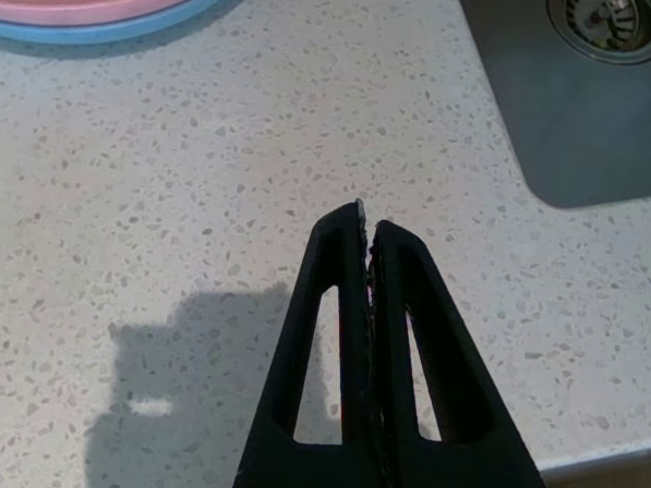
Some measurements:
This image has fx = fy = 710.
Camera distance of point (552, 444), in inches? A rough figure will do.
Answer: 10 inches
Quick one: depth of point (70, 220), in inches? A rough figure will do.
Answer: 11 inches
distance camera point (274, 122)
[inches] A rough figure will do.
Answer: 12 inches
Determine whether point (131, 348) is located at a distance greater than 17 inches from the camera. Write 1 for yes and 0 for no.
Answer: 0
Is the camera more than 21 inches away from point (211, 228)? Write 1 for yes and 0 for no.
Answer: 0
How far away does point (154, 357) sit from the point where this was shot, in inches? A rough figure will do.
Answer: 10 inches
